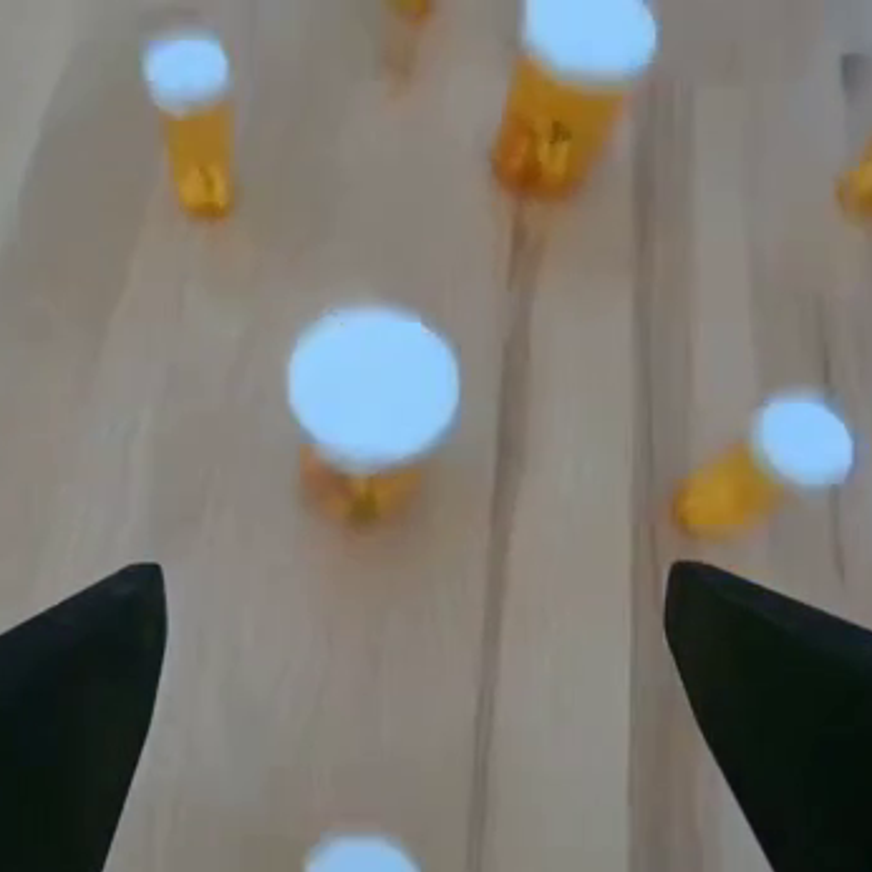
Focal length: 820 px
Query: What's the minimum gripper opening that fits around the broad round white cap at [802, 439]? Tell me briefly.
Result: Something like 1.1 inches.
